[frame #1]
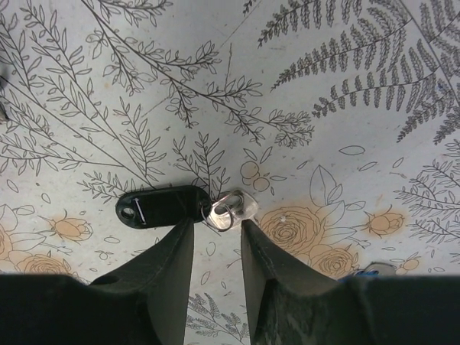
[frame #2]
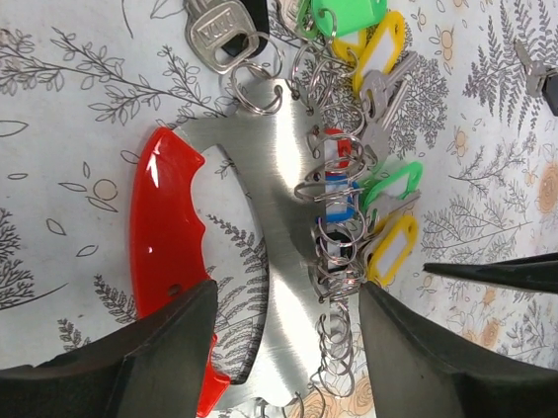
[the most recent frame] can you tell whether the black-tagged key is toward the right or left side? right
